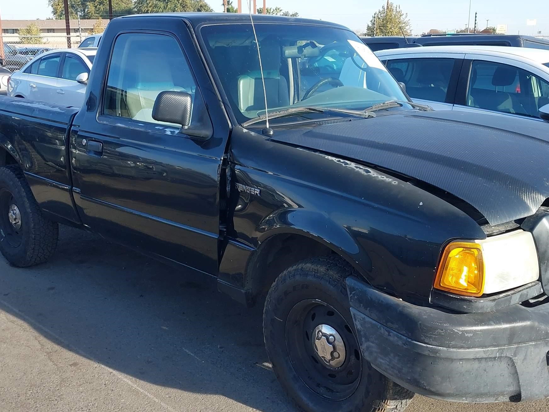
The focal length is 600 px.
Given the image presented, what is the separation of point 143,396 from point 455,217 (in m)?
1.99

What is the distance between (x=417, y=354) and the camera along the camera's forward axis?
2.35m

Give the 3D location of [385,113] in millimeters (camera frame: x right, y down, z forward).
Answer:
(668, -555, 3628)

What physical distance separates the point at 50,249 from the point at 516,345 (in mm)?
3977

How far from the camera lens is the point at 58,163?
4.42m

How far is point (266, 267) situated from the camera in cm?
323

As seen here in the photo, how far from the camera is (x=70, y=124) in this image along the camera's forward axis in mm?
4277

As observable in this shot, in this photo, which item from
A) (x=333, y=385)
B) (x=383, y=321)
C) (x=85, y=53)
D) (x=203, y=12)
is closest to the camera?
(x=383, y=321)

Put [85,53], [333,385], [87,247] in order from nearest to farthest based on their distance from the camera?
[333,385] < [87,247] < [85,53]

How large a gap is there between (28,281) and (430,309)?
365 cm

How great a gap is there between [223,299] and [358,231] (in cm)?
221

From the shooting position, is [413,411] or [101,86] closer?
[413,411]

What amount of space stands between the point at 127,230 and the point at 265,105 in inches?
51.8

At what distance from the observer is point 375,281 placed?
2.54 m

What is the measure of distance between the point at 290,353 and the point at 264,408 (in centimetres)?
36

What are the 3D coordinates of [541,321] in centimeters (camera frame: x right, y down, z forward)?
(108, 47, 242)

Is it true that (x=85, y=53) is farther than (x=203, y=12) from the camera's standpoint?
Yes

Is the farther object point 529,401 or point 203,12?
point 203,12

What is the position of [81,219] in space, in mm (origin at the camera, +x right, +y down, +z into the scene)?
(-1409, 98, 4414)

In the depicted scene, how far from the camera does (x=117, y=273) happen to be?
5.08m

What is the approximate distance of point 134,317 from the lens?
4262 millimetres

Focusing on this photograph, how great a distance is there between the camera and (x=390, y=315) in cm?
243

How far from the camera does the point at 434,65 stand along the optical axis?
605cm
